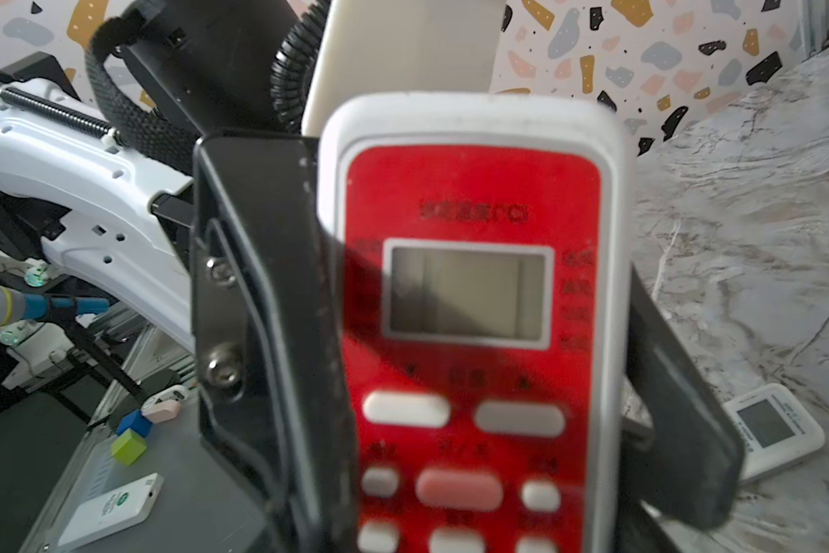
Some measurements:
Q: Suppose this photo were printed on window glass so it reads correctly from indoors. Seen from indoors, is the red remote near (473, 191) to the left or right of the smaller white remote near (779, 429)?
A: left
Q: If the image is given a quarter turn counterclockwise, would the red remote near (473, 191) end up above or below the smaller white remote near (779, 429)?
A: below
Q: Trimming the image upward from its lower edge, which of the red remote near (473, 191) or the smaller white remote near (779, 429) is the last to be trimmed off?
A: the red remote
Q: If an ultrasonic sensor beside the lens pinged both, which echo would return last: the red remote near (473, 191) or the smaller white remote near (779, 429)?
A: the smaller white remote
